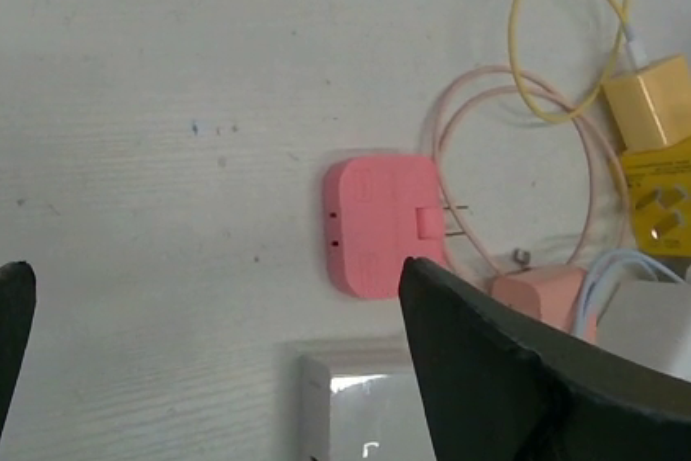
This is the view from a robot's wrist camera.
With columns numbered from the left edge, is the column shift that would bring the white adapter located at (677, 329) to the centre negative or positive?
Negative.
A horizontal scan of the image sees the pink adapter located at (383, 206) before the white adapter located at (677, 329). At which edge, left or right, does the scan finish?
Right.
With pixel rows counted downward from the top edge, which has the larger row number, the pink adapter located at (383, 206) or the white adapter located at (677, 329)?
The white adapter.
